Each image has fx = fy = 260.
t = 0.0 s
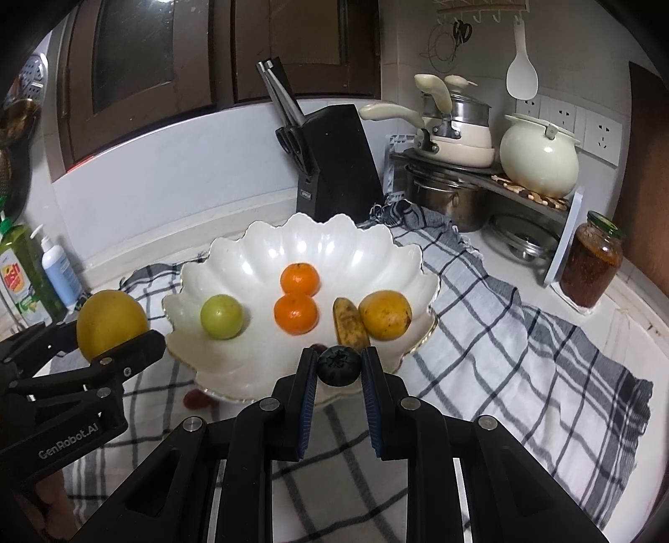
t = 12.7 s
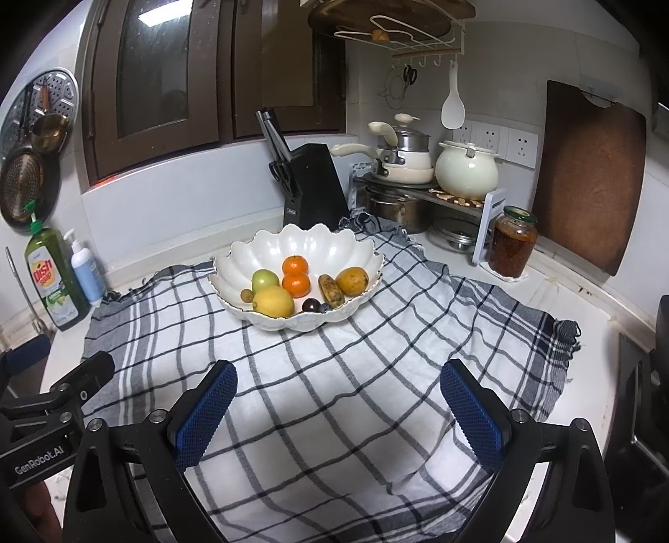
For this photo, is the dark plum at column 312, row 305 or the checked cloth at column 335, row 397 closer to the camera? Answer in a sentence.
Checking the dark plum at column 312, row 305 against the checked cloth at column 335, row 397, the one with less depth is the checked cloth.
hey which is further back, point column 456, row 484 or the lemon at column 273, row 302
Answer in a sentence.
Of the two, point column 456, row 484 and the lemon at column 273, row 302, the farther is the lemon at column 273, row 302.
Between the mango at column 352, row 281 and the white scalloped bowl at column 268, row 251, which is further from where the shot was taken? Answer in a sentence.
In this photo, of the white scalloped bowl at column 268, row 251 and the mango at column 352, row 281, the more distant one is the white scalloped bowl.
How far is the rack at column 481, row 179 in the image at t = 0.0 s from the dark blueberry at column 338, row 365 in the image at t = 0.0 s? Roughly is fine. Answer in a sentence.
The actual distance between the rack at column 481, row 179 in the image at t = 0.0 s and the dark blueberry at column 338, row 365 in the image at t = 0.0 s is close to 16 inches.
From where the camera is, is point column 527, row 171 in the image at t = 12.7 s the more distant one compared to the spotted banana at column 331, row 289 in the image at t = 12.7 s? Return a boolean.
true
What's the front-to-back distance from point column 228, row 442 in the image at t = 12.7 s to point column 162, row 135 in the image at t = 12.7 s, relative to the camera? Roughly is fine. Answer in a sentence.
Point column 162, row 135 in the image at t = 12.7 s is more remote from the camera than point column 228, row 442 in the image at t = 12.7 s by 8 inches.
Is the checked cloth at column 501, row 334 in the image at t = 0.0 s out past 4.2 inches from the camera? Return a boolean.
true
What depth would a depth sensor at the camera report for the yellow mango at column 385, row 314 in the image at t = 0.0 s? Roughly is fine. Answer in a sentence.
The estimated depth of the yellow mango at column 385, row 314 in the image at t = 0.0 s from the camera is 9 inches.
